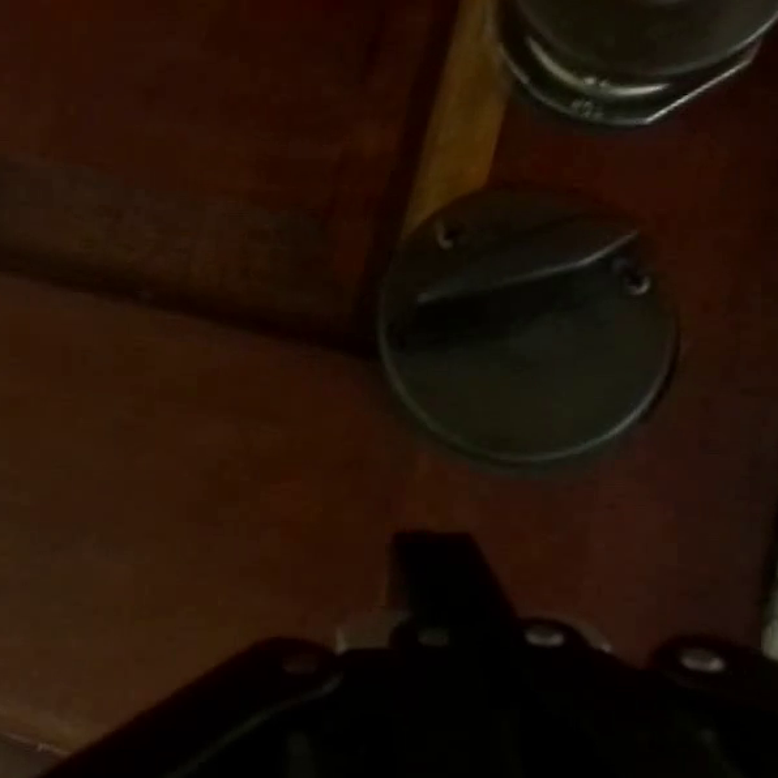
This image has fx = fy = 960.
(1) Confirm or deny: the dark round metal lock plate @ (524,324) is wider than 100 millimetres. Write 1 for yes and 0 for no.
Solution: 0
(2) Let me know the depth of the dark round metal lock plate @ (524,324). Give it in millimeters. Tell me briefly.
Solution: The range from the camera to the dark round metal lock plate @ (524,324) is 199 millimetres.
